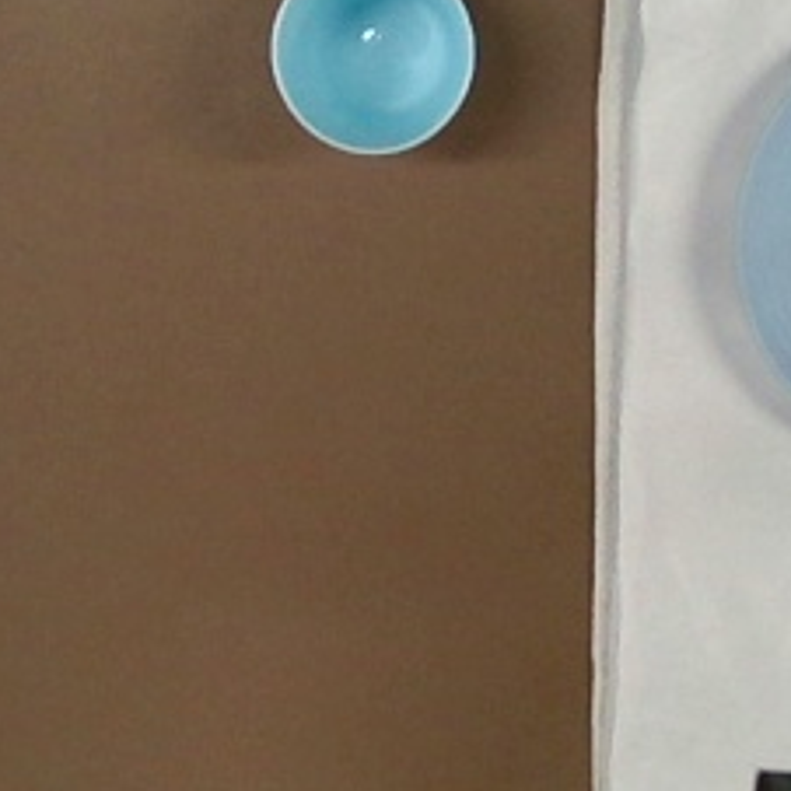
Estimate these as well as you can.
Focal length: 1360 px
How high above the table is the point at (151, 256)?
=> Roughly 0.000 metres
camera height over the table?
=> Roughly 0.600 metres
